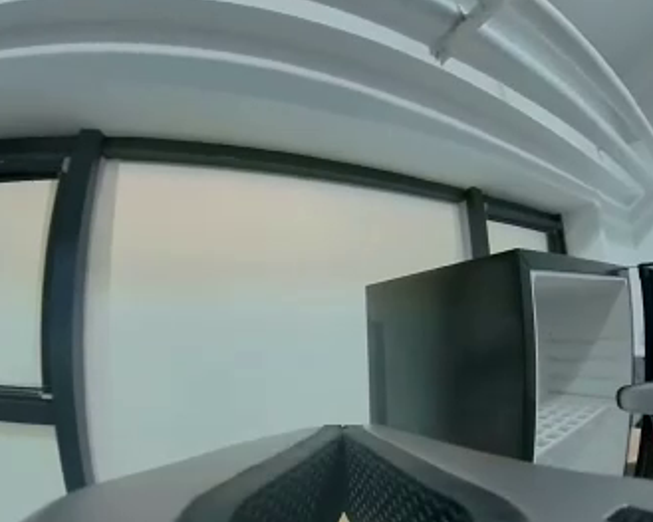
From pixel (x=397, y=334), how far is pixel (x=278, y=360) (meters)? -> Roughly 0.614 m
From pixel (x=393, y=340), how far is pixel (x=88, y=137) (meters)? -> Roughly 1.106 m
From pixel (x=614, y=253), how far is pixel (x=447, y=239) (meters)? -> Roughly 1.491 m
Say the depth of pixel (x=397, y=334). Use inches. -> Roughly 18.8 in
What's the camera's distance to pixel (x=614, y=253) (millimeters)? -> Roughly 1641 mm
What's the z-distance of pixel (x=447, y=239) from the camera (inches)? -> Roughly 54.0 in
